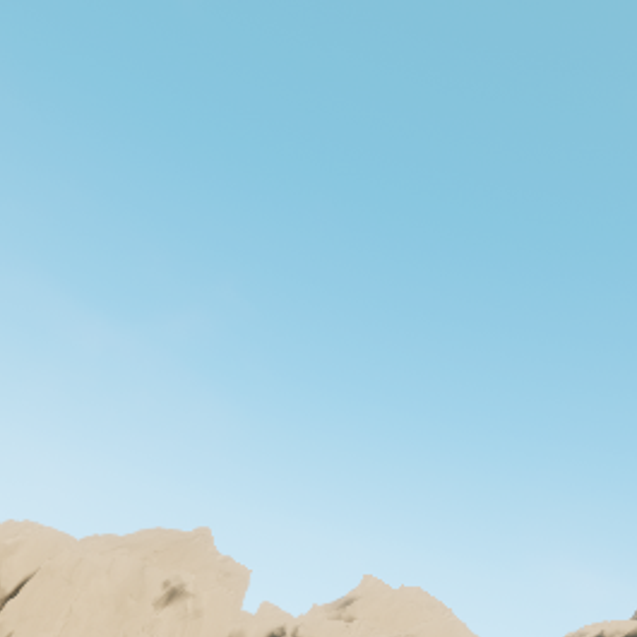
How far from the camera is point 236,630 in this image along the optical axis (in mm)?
65955

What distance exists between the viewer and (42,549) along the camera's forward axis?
53995 mm

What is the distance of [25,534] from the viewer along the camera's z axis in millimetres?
54526

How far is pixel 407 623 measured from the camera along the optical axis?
66713 millimetres

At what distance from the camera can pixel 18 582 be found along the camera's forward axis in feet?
173

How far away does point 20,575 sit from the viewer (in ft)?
173

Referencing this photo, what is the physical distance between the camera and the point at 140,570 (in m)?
58.2
